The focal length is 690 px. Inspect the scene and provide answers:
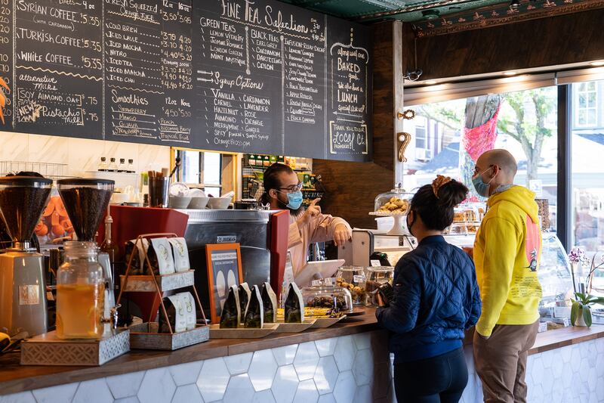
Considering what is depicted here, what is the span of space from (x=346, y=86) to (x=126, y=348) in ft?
14.9

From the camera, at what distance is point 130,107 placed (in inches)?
187

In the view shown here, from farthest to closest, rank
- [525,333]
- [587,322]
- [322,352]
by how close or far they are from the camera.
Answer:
[587,322] > [525,333] > [322,352]

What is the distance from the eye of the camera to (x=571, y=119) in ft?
21.2

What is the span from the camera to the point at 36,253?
216 cm

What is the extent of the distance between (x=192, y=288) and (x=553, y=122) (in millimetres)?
5004

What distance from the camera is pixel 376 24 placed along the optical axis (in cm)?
646

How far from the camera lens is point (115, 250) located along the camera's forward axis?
2420 millimetres

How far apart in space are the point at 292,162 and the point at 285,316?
5.58m

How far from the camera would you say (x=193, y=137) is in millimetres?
5109

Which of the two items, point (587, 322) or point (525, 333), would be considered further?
point (587, 322)

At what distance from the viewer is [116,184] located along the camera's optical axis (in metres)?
6.91

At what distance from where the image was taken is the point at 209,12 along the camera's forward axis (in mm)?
5207

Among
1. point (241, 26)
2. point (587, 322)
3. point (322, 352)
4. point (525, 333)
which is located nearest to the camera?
point (322, 352)

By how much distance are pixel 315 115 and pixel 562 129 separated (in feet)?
7.73

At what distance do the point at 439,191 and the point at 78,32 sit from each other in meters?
2.83

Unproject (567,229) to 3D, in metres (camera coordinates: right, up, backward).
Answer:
(2.50, -0.26, -6.50)

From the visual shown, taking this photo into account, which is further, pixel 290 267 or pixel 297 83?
pixel 297 83

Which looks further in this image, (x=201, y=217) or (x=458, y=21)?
(x=458, y=21)

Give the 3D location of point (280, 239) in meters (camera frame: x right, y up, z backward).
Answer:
(-0.10, -0.17, -3.08)

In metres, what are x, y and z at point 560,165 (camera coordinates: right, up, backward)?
(2.42, 0.34, -6.47)

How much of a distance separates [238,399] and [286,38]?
3.96 m

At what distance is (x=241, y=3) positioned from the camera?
5410mm
